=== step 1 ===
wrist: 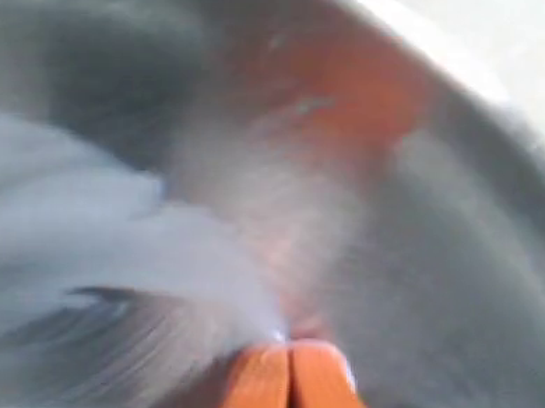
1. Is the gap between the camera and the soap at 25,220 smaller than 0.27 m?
Yes.
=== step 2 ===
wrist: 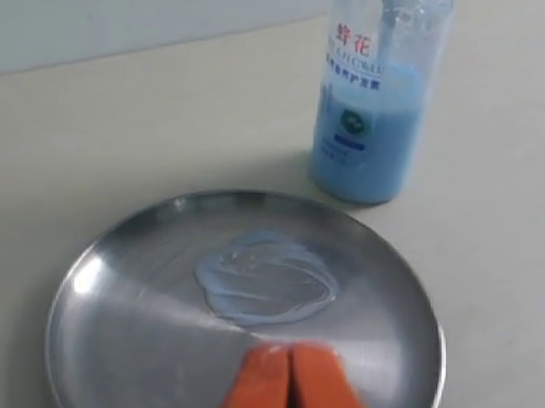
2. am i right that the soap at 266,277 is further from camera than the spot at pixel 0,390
Yes.
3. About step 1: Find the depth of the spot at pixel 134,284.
0.114 m.
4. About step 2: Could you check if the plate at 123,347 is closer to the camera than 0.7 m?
Yes.
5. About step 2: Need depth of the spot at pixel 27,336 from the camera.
0.449 m.
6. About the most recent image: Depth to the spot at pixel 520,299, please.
0.505 m.
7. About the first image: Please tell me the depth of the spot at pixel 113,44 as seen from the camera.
0.103 m.
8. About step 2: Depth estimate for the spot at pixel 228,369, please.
0.441 m.
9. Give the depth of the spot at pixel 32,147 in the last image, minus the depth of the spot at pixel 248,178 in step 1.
0.478 m.
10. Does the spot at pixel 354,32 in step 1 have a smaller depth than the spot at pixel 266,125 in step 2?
Yes.
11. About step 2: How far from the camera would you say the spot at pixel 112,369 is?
0.433 m.
